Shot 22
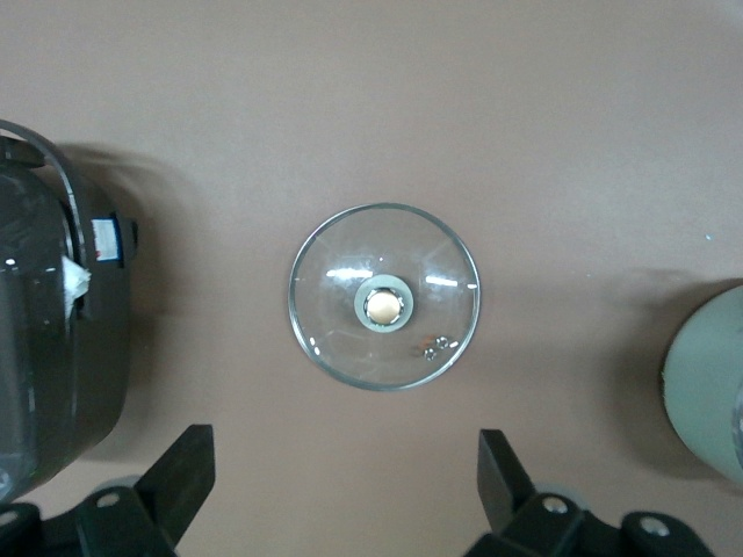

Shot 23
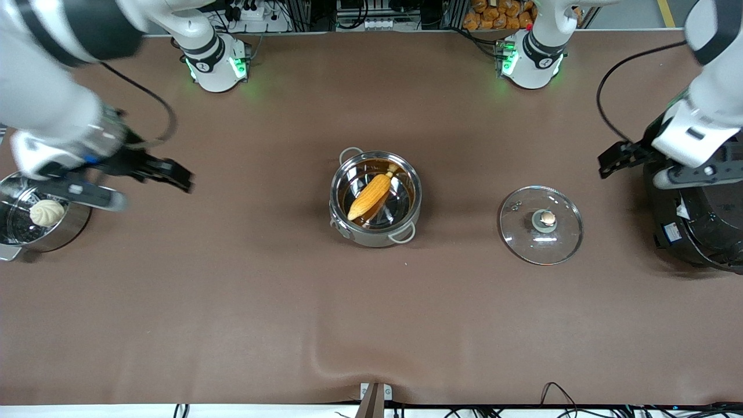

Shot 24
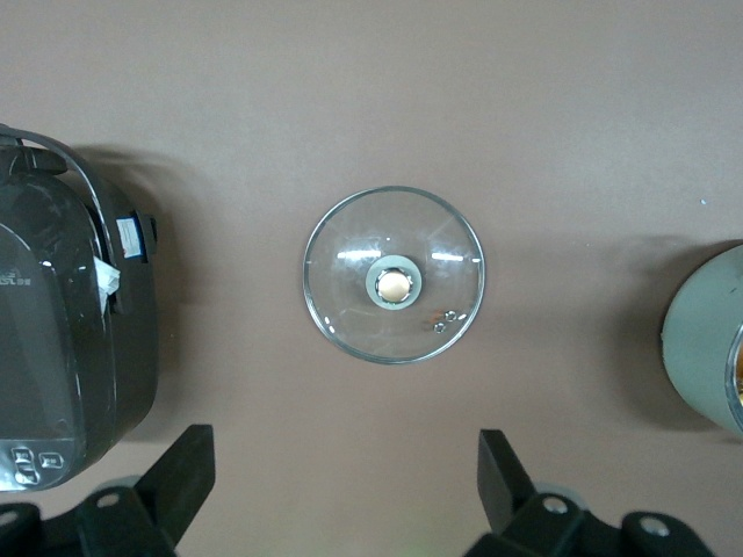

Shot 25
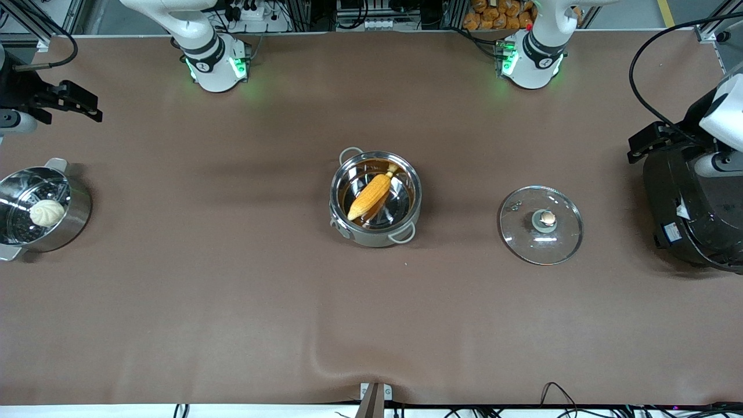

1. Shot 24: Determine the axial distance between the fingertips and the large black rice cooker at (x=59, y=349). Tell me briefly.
10.5 inches or so.
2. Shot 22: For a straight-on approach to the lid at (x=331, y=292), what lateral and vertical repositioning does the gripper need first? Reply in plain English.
Needs 1.8 inches left and 0.6 inches up to point at the lid at (x=331, y=292).
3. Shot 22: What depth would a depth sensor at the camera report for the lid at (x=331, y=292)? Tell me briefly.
Depth: 22.6 inches.
